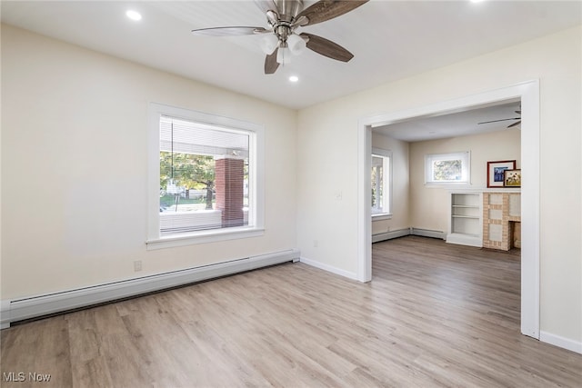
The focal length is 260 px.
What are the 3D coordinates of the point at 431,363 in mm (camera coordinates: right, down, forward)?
(1065, 1290, 1986)

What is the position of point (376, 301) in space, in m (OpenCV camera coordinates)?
(1.01, 1.27, 3.11)

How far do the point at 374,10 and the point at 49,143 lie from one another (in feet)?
10.7

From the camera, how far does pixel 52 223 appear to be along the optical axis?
2.64 metres

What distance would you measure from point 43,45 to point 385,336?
4.28m

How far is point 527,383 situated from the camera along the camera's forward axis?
1787 mm

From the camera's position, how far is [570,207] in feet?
7.27

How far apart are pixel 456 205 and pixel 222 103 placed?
627 centimetres

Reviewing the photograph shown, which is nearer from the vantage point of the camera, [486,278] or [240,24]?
[240,24]

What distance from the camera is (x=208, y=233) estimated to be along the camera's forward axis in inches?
150

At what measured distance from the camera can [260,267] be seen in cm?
430

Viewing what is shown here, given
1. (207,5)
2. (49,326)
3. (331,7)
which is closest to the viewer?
(331,7)

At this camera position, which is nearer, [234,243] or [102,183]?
[102,183]

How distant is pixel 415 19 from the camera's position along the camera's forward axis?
2184 millimetres

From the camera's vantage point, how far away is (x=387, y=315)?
2744 mm

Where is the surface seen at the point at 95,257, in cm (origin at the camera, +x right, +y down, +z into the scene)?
(-215, 70, 288)

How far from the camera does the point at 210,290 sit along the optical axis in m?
3.41

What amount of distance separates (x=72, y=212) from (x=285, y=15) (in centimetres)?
282

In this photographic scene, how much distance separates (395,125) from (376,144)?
99 cm

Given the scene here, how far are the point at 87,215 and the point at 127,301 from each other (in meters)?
1.07

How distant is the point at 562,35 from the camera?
89.4 inches

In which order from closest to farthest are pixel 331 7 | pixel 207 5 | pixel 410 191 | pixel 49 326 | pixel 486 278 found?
pixel 331 7, pixel 207 5, pixel 49 326, pixel 486 278, pixel 410 191

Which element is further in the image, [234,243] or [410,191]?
[410,191]
